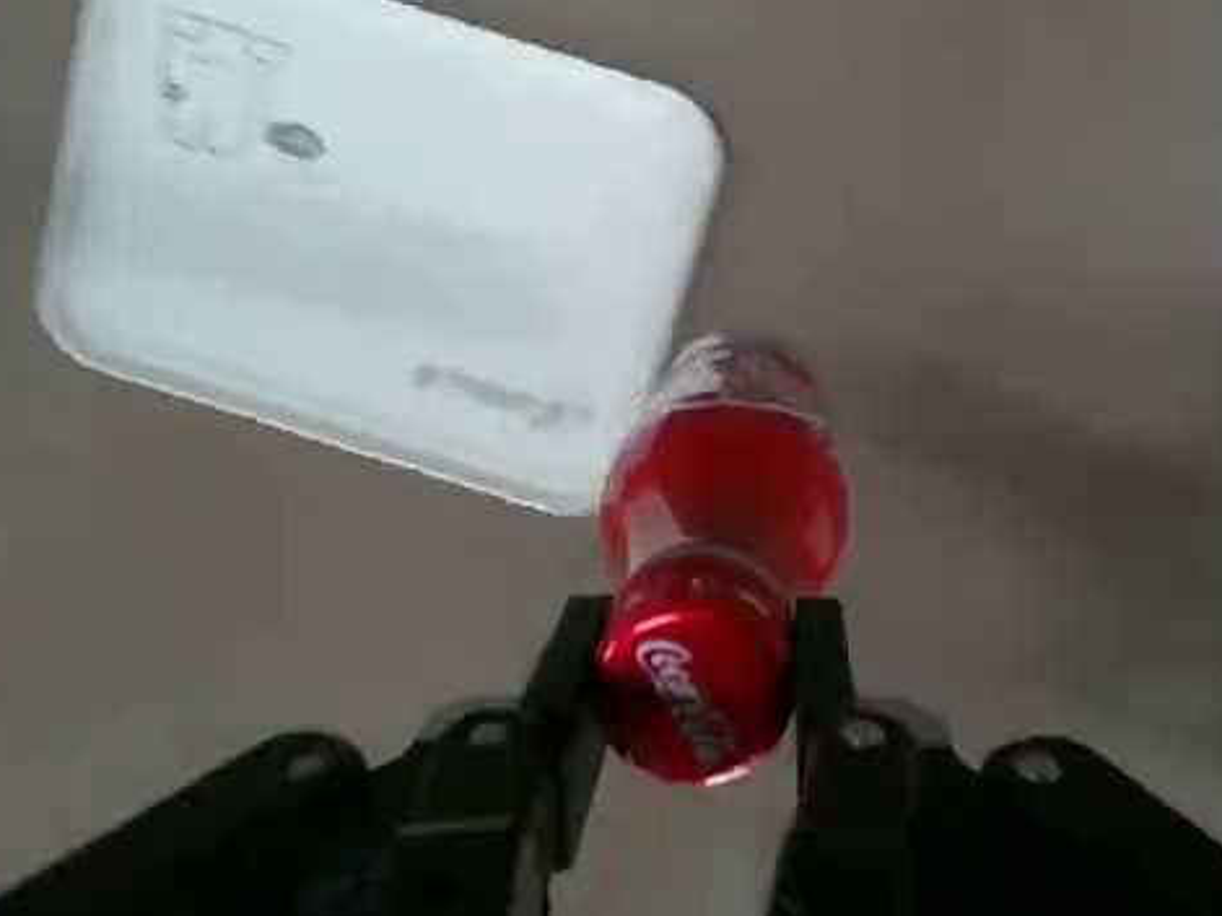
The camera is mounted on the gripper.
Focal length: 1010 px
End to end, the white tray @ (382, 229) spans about 31.6cm.
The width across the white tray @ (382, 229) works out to 22.3cm.
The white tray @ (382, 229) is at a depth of 50.0cm.
